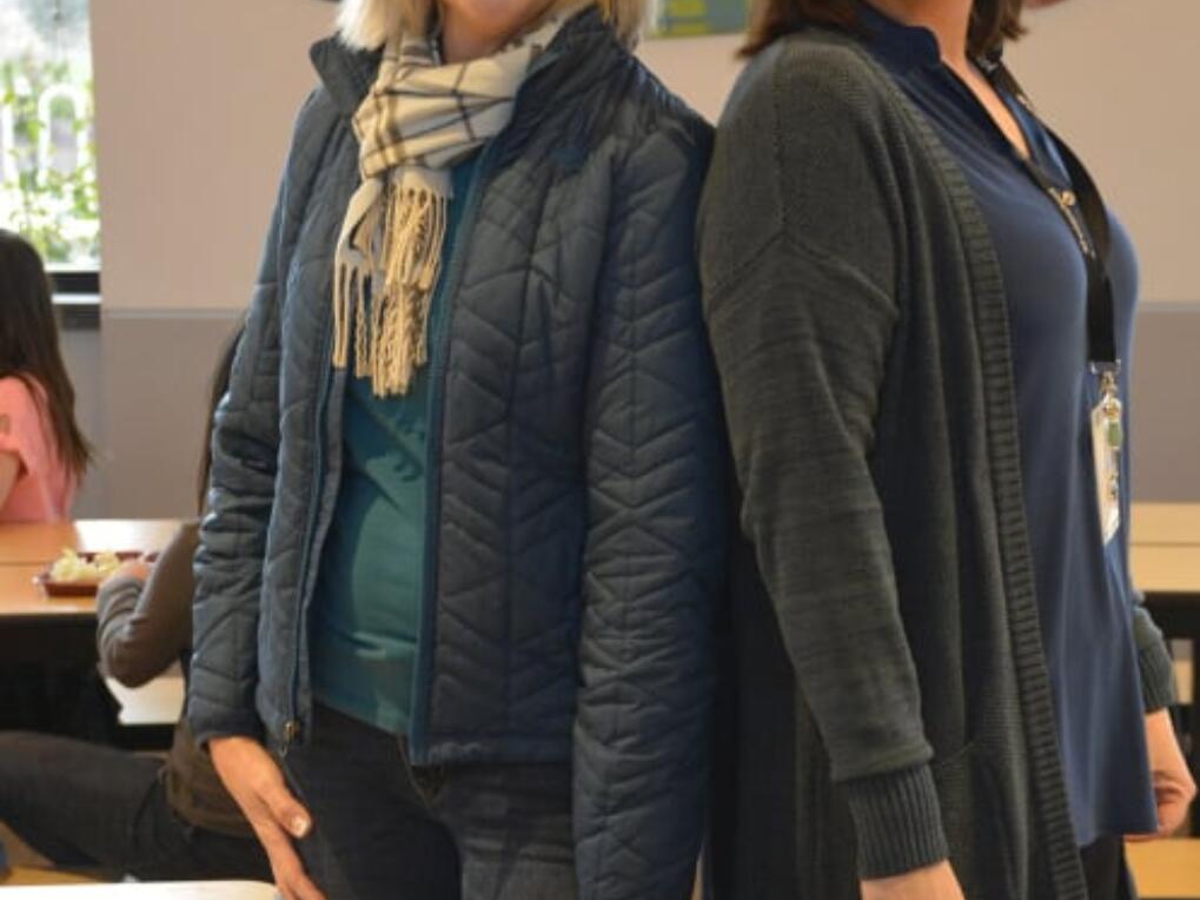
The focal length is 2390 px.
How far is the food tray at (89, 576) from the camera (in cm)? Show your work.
Endpoints: (41, 572), (144, 572)
Real size: about 14.6 cm
Apparent size = 144 - 41 = 103 px
Distance = focal length * real size / apparent size = 2390 * 14.6 / 103 = 338.8 cm
